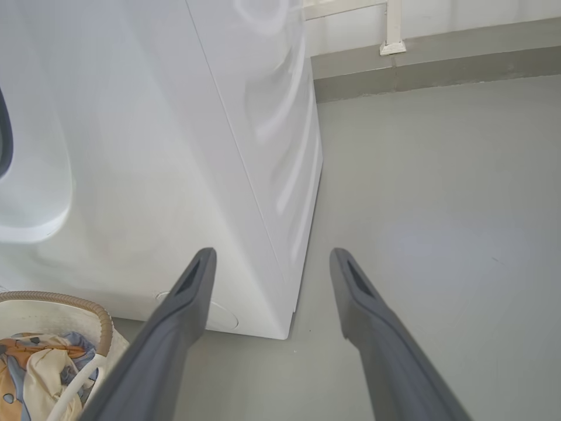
which nearer the spot at (54,220) vs the spot at (437,44) ... the spot at (54,220)
sensor-to-spot at (78,271) distance ... 32.7 centimeters
point-to-point distance the spot at (522,393)–the spot at (78,271) ... 49.4 centimeters
viewer distance to the spot at (288,383) ... 32.9 centimeters
the spot at (550,331) distance from the spot at (288,383) ... 29.0 centimeters
the spot at (522,393) z distance from camera ... 27.6 centimeters
the spot at (453,144) z-depth ... 56.7 centimeters
the spot at (550,331) z distance from camera ... 30.9 centimeters
